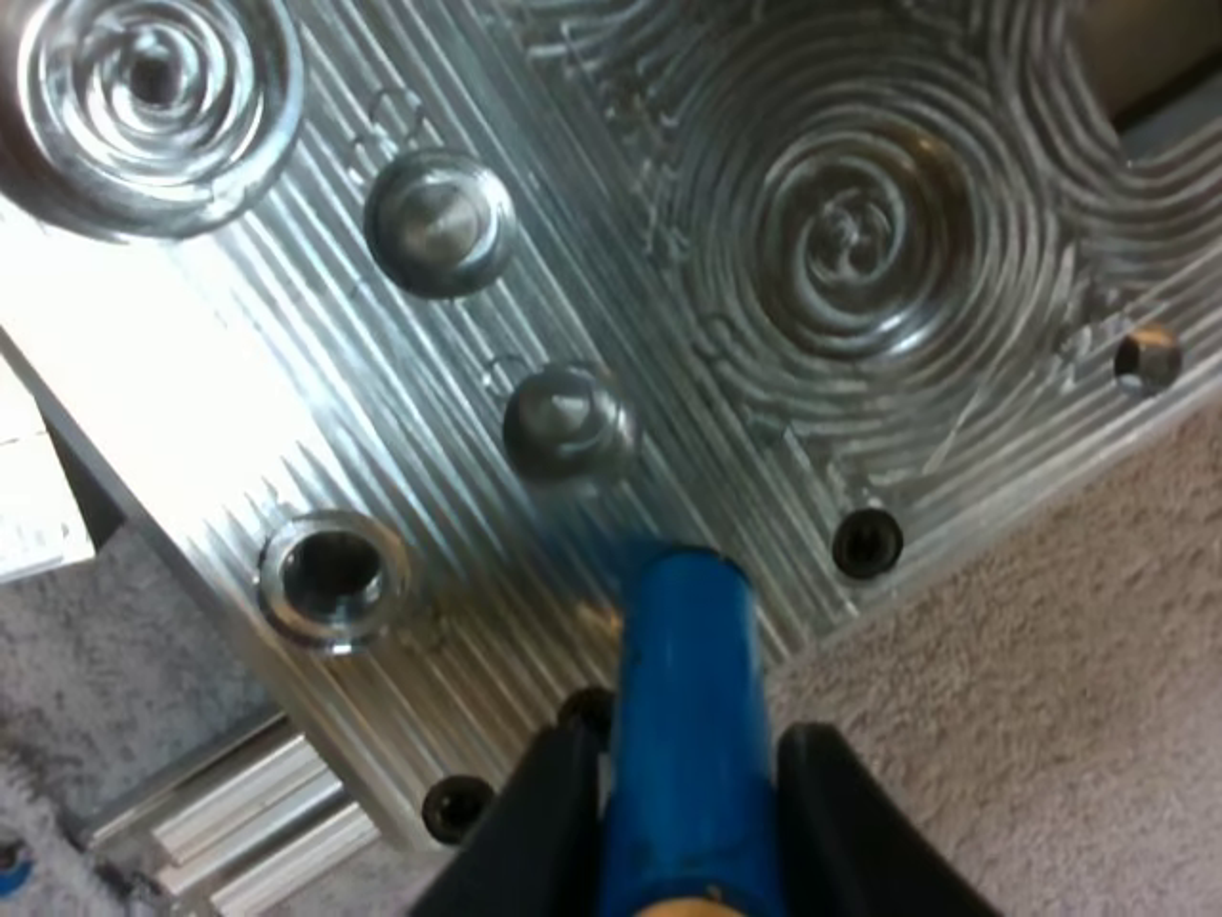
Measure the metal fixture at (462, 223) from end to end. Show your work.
Actual size ~ 1.8 cm
Endpoints: (365, 223), (516, 223)
Apparent size = 516 - 365 = 151 px
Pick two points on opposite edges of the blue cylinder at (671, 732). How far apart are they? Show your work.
Actual size ~ 1.5 cm
Endpoints: (615, 732), (768, 732)
Apparent size = 768 - 615 = 153 px
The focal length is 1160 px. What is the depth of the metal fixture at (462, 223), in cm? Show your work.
Distance = focal length * actual size / apparent size = 1160 * 1.8 / 151 = 13.8 cm
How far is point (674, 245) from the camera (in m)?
0.15
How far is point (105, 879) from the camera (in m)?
0.21
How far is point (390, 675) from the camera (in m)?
0.15
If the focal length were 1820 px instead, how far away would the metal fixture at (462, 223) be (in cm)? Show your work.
Distance = focal length * actual size / apparent size = 1820 * 1.8 / 151 = 21.7 cm
